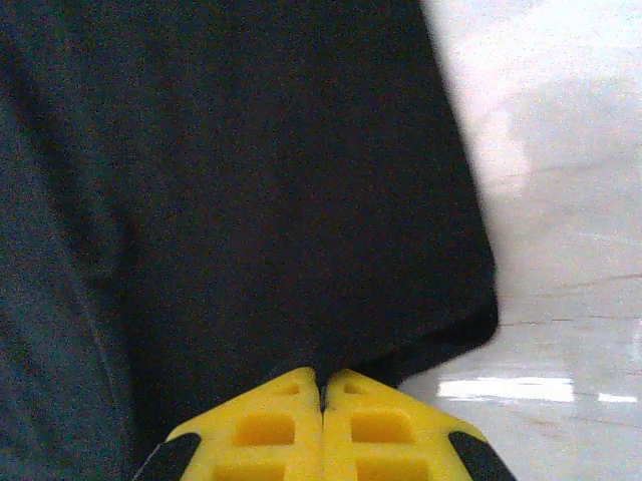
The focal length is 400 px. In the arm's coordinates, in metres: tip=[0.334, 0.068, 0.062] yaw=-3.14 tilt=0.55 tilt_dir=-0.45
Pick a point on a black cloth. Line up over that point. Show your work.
Black cloth: pixel (239, 199)
Going straight down, the gripper lands at: (391, 314)
Gap right in the picture: about -0.061 m
Gap up in the picture: about 0.037 m
Picture right, in the arm's axes = (cos(yaw), sin(yaw)) = (cos(-3.14), sin(-3.14)) = (-1.000, -0.002)
Picture up, in the arm's axes = (-sin(yaw), cos(yaw)) = (0.002, -1.000)
Move = gap right * picture right + gap up * picture up = -0.061 * (-1.000, -0.002) + 0.037 * (0.002, -1.000) = (0.061, -0.037) m
Target = tip + move = (0.334, 0.068) + (0.061, -0.037) = (0.395, 0.031) m
Distance to move = sqrt(0.061^2 + (-0.037)^2) = 0.071 m
Lined up before moving (within 0.02 m)? 0.071 >= 0.02, so no
